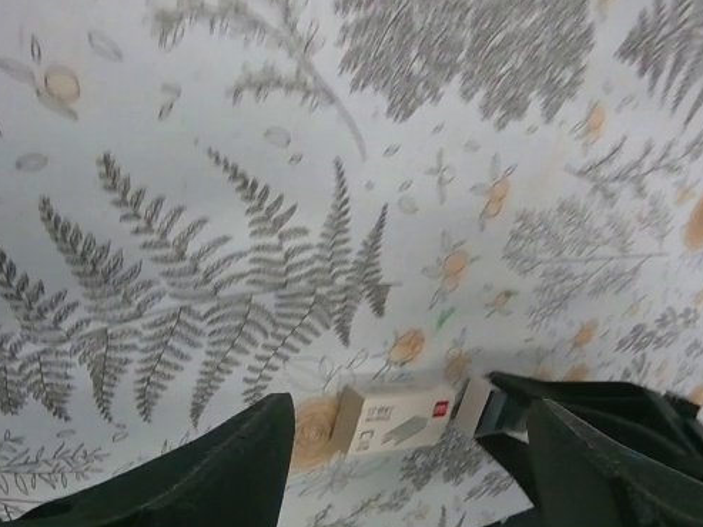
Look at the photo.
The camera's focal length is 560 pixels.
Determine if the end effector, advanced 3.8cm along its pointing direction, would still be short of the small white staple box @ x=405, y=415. Yes.
